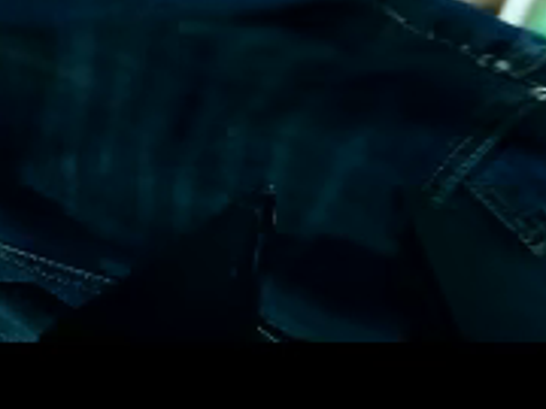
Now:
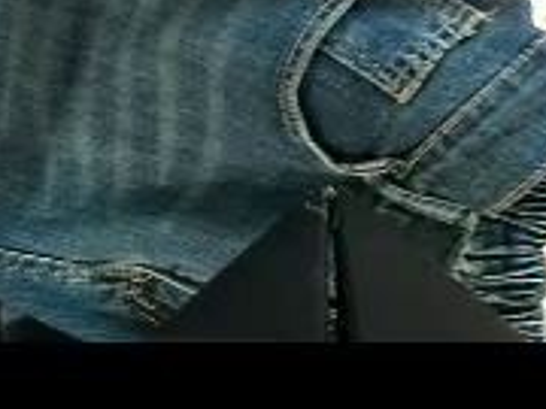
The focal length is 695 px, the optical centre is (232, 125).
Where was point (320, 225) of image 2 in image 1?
on the gripper
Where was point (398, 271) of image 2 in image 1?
on the gripper
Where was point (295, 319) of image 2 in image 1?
on the gripper
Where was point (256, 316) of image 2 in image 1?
on the gripper
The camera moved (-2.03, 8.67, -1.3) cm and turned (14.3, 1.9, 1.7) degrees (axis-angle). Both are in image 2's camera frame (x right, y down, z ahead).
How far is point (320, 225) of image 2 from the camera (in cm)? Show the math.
Match in image 1: it moves with the camera, so can't triangulate
Depth by eye: about 13.9 cm
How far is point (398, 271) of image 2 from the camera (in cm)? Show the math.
Match in image 1: it moves with the camera, so can't triangulate
Depth by eye: about 11.7 cm
